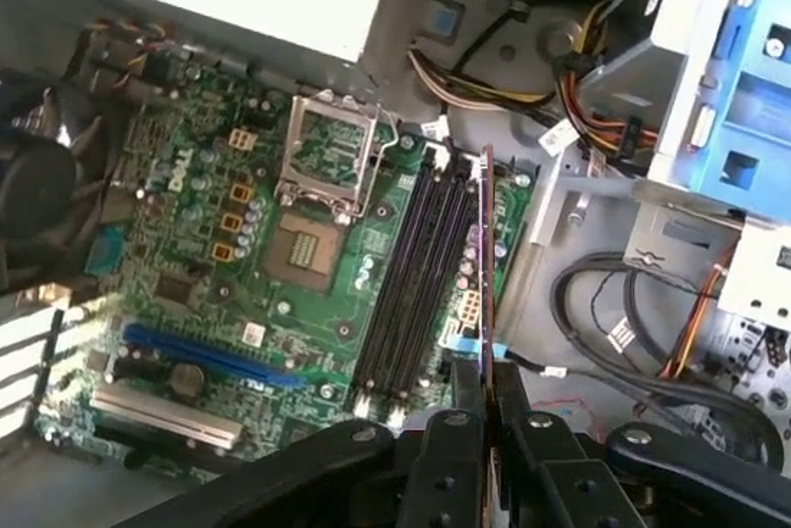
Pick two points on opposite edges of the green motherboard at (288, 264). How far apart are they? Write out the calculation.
Actual size ≈ 22.9 cm
Endpoints: (230, 461), (338, 100)
Size in pixels = √((338 - 230)² + (461 - 100)²) = 377 px
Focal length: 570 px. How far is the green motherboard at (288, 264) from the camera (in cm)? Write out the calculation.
Depth = focal length × actual size / size in pixels = 570 × 22.9 / 377 = 34.6 cm
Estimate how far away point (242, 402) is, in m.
0.345
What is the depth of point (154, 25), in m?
0.267
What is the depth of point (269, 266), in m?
0.339
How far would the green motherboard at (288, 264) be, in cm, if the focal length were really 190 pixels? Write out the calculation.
Depth = focal length × actual size / size in pixels = 190 × 22.9 / 377 = 11.5 cm
